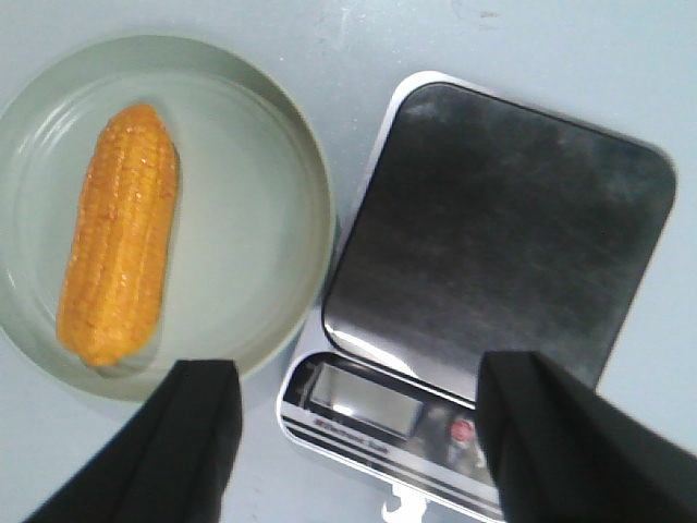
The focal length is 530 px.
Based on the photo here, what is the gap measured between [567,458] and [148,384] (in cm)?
25.2

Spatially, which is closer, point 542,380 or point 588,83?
point 542,380

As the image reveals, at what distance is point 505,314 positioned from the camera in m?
0.255

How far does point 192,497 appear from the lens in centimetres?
7.8

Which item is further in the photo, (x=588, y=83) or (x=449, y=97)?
(x=588, y=83)

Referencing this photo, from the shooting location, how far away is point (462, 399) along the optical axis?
0.877ft

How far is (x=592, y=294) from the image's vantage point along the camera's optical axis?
0.253 metres

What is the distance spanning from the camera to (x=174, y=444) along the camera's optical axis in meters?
0.087

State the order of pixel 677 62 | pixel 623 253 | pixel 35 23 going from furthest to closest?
pixel 35 23, pixel 677 62, pixel 623 253

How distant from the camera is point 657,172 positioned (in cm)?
25.0

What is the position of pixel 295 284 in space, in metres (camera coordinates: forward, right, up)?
(0.286, -0.027, -0.019)

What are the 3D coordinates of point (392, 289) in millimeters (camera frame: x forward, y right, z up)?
(259, 23, -20)

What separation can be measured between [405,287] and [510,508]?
0.167m

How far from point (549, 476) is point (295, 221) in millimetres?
223

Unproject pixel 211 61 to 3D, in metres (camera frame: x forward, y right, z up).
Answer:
(0.282, -0.070, 0.098)

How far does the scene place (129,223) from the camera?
0.870 ft

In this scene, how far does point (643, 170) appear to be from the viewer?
25.0 centimetres

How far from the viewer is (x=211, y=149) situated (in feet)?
0.974

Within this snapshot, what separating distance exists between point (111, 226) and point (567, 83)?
24.7cm

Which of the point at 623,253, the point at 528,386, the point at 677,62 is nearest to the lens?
the point at 528,386

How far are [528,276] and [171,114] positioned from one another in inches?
8.14

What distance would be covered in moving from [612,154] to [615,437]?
0.204 meters

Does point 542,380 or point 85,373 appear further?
point 85,373
